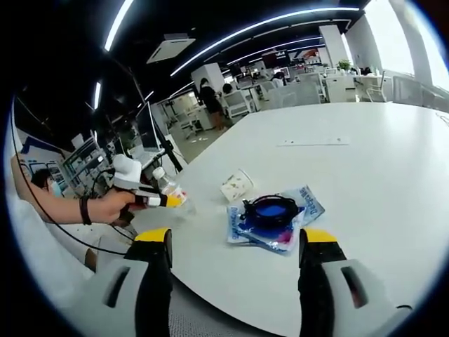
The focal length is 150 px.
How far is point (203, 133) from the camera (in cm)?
457.9
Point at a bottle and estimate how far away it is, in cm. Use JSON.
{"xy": [169, 187], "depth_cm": 35.8}
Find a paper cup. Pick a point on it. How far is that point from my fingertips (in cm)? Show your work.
Where the fingertips would meet: at (244, 224), depth ~ 12.8 cm
Paper cup: at (239, 182), depth ~ 39.7 cm
Forward = object depth - fingertip depth = 39.7 - 12.8 = 26.9 cm
Right of the fingertips ~ 0.8 cm
Down from the fingertips ~ -0.4 cm
Straight-line distance = sqrt(forward**2 + right**2 + down**2) = sqrt(26.9**2 + 0.8**2 + (-0.4)**2) = 26.9 cm
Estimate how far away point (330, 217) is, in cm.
25.1
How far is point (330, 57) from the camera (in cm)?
353.7
